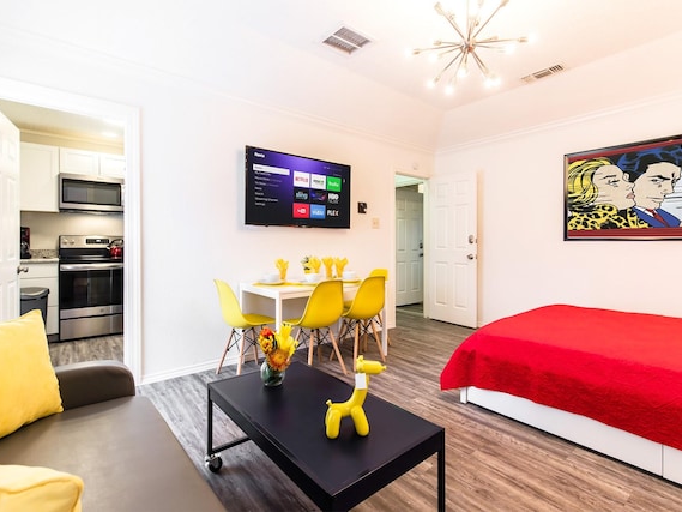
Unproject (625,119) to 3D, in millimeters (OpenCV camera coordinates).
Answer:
(2928, -1408, 3565)

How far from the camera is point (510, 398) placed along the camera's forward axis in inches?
90.0

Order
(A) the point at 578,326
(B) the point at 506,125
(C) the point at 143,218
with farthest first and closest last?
(B) the point at 506,125, (C) the point at 143,218, (A) the point at 578,326

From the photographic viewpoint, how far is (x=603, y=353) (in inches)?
76.2

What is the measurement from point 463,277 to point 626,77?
271 cm

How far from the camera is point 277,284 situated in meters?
3.40

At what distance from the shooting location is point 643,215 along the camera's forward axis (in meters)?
3.43

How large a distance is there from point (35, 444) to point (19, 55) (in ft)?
8.48

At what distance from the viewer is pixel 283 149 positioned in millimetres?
3754

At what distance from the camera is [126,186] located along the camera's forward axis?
113 inches

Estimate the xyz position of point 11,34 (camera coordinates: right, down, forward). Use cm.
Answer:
(-215, -145, 244)

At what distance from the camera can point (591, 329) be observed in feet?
7.88

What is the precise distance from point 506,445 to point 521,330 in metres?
0.75

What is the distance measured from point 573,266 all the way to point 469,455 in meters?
2.93

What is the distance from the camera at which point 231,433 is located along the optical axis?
2.17 metres

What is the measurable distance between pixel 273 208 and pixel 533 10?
267 centimetres

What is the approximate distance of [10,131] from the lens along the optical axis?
2.94 m

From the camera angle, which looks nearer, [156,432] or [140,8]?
[156,432]

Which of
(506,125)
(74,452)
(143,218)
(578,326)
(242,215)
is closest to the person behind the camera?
(74,452)

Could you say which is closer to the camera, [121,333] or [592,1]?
[592,1]

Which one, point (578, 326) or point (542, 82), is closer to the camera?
point (578, 326)

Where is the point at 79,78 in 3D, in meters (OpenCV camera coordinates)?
(-1.90, -1.29, 2.70)

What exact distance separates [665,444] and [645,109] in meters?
3.30
